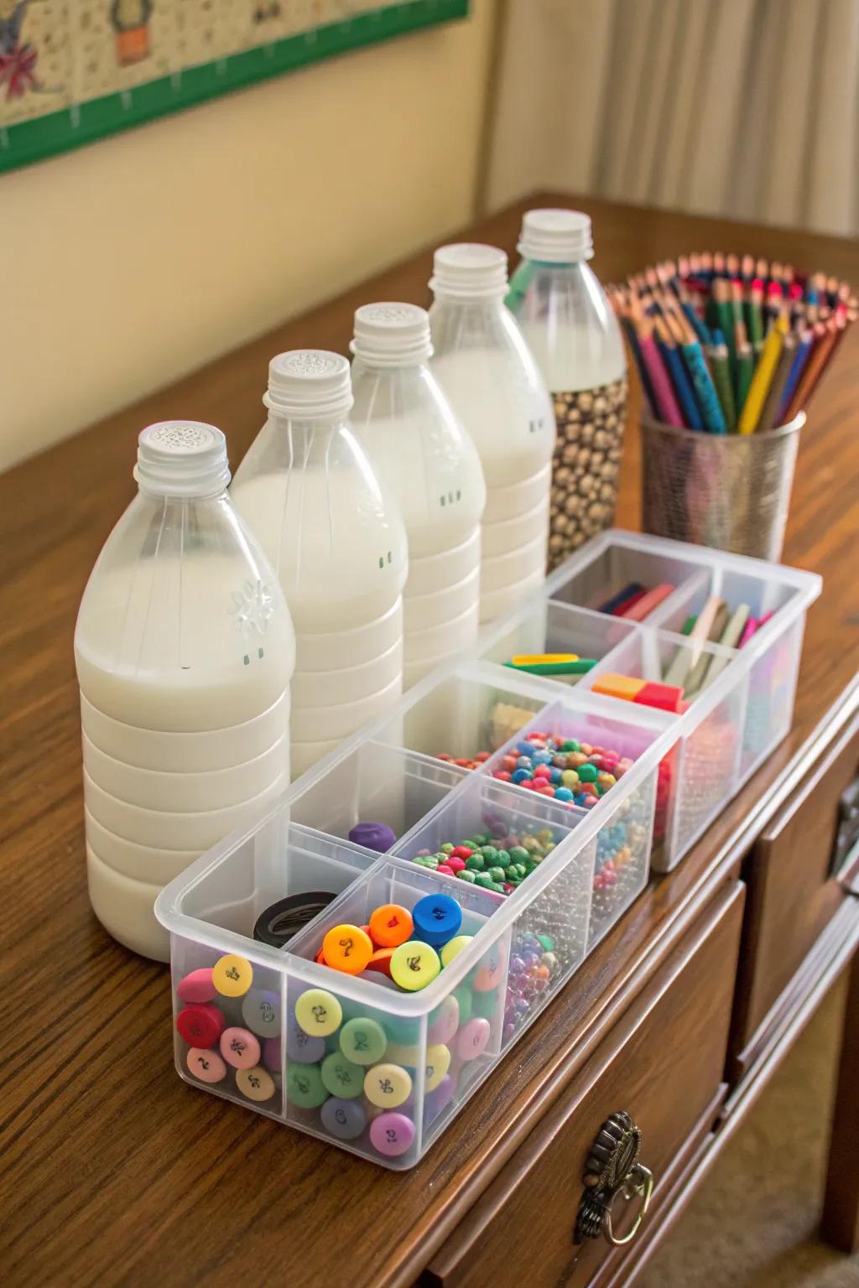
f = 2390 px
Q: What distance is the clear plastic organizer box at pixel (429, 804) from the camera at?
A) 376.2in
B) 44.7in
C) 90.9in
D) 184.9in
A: B)
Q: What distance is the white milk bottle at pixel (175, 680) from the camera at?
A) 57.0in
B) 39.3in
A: B)
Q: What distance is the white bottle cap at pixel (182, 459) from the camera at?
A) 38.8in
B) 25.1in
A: A)
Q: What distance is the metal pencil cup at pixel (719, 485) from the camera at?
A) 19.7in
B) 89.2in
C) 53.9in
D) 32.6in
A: C)
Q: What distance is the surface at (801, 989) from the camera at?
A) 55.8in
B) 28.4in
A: A)
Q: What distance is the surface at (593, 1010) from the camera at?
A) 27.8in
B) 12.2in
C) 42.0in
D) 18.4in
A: C)
